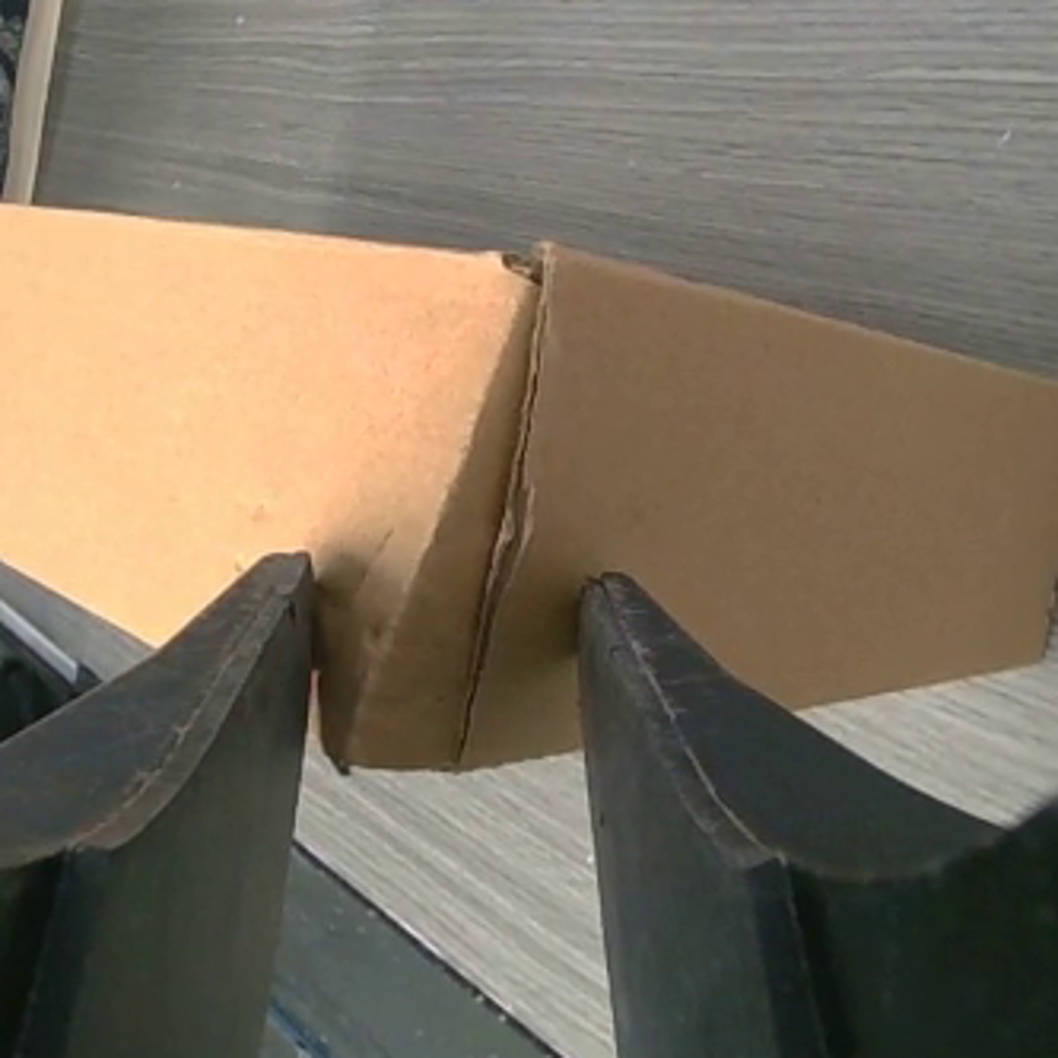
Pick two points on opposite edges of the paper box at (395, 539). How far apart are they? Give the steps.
Real span ≈ 5.9 cm
Endpoints: (378, 762), (419, 249)
Apparent span = sqrt((419 - 378)^2 + (762 - 249)^2) = 515 px
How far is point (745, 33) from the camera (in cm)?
33.1
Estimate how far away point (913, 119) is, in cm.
29.6
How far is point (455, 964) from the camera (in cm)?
38.5
